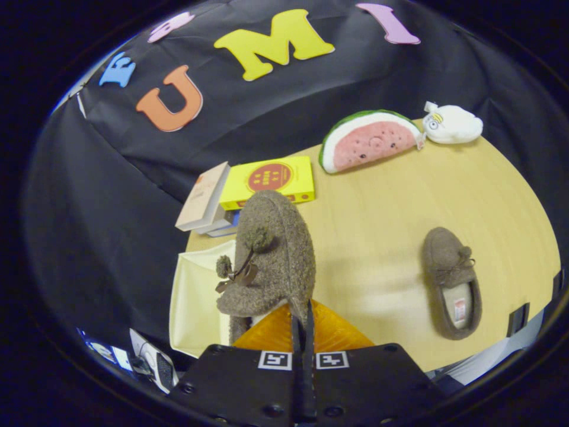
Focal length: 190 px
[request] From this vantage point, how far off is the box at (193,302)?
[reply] About 13.6 inches.
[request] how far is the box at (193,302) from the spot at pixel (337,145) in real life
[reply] About 21.8 inches.
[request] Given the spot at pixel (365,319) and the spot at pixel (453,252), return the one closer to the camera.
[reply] The spot at pixel (453,252).
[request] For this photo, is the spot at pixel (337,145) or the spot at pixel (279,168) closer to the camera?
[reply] The spot at pixel (337,145).
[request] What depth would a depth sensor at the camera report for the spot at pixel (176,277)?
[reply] About 13.6 inches.
